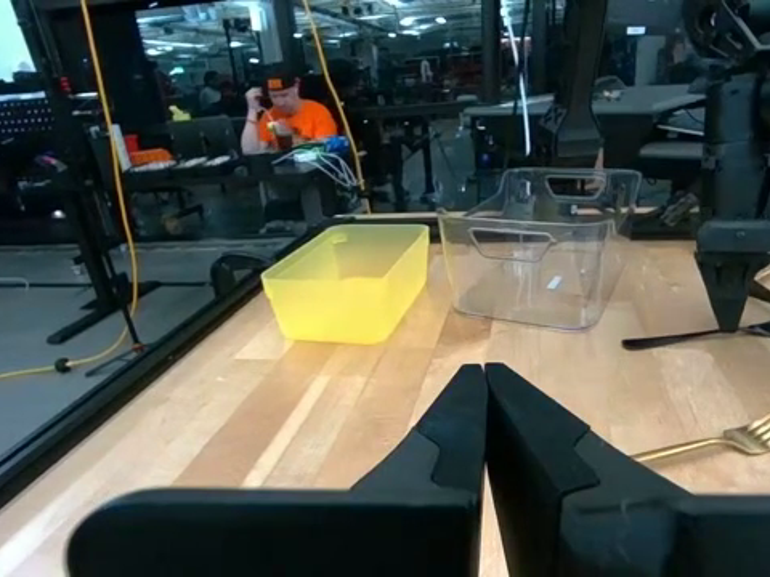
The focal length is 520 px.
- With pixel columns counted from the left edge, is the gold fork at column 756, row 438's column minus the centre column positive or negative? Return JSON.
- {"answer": "positive"}
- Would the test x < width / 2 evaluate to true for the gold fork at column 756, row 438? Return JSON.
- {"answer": "no"}
